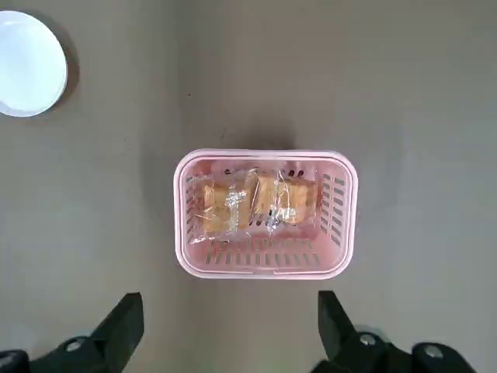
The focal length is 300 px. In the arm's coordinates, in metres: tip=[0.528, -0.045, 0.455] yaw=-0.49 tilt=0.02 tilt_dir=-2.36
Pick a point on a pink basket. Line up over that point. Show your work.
Pink basket: pixel (316, 252)
Going straight down, the gripper lands at: (246, 193)
Offset right in the picture ≈ 0.113 m
Offset up in the picture ≈ -0.096 m
Picture right, in the arm's axes = (cos(yaw), sin(yaw)) = (cos(-0.49), sin(-0.49)) = (0.882, -0.471)
Picture up, in the arm's axes = (-sin(yaw), cos(yaw)) = (0.471, 0.882)
Move = offset right × picture right + offset up × picture up = 0.113 × (0.882, -0.471) + (-0.096) × (0.471, 0.882) = (0.054, -0.138) m
Goal = tip + move = (0.528, -0.045) + (0.054, -0.138) = (0.582, -0.183) m
Length of the move = √(0.054² + (-0.138)²) = 0.148 m
Lined up already (within 0.02 m)? 0.148 ≥ 0.02, so no
